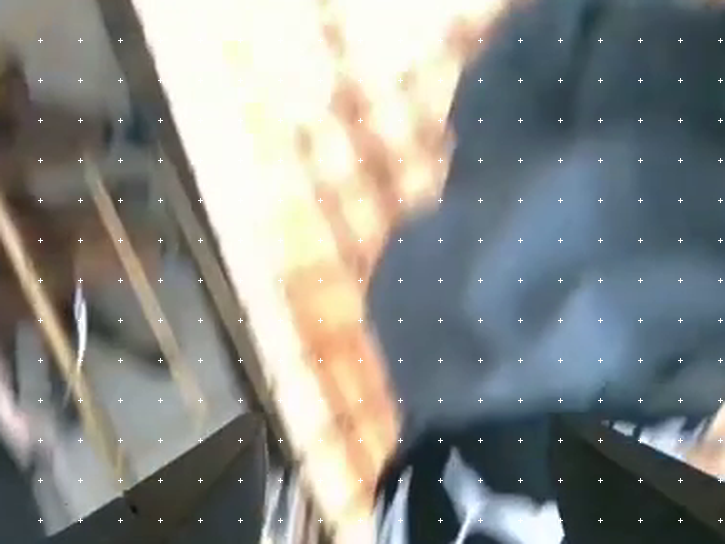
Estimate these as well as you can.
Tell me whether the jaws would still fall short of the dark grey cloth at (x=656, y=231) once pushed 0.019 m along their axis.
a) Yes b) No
a)
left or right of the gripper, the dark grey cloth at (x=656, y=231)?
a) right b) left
a)
